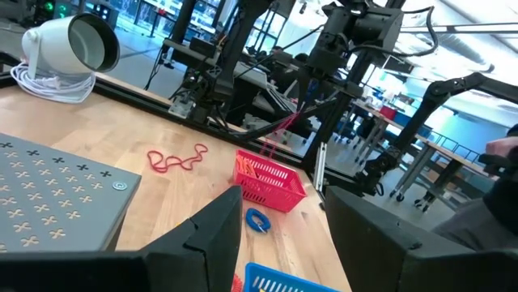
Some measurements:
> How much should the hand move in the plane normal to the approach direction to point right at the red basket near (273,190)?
Right 0.014 meters, down 0.194 meters.
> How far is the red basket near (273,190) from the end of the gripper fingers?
0.407 meters.
